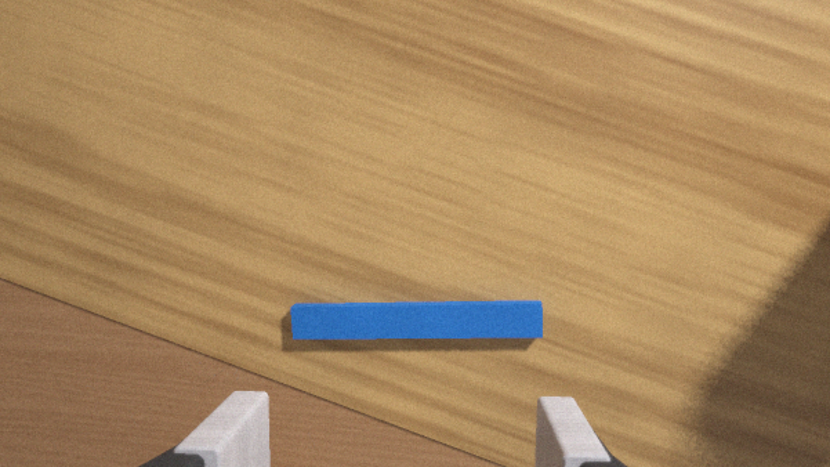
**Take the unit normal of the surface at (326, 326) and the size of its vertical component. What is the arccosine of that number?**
0 degrees

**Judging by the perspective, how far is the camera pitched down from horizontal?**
79 degrees

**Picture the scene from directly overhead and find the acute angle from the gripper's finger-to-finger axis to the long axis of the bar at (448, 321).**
3 degrees

